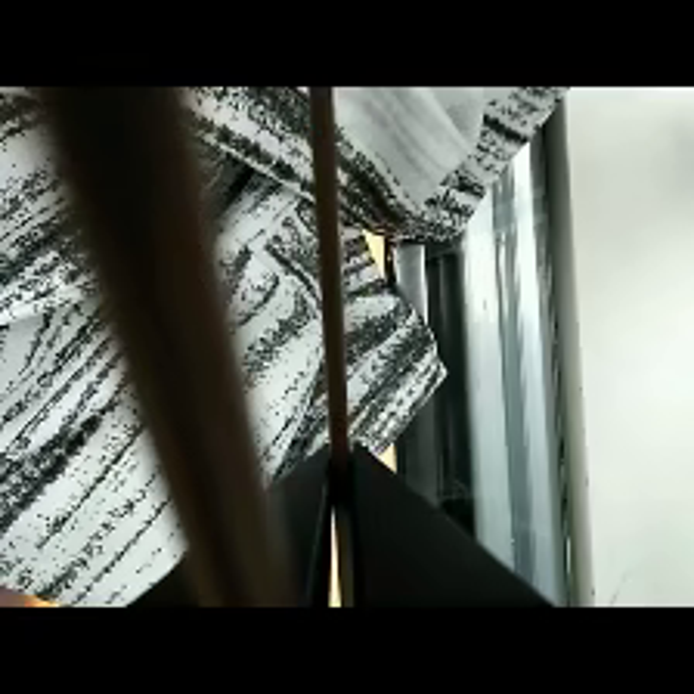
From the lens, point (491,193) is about 11.1 inches away.
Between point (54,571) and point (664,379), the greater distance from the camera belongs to point (664,379).
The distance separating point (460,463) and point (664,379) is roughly 3.6 inches.
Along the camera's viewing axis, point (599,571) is 11.6 inches out.
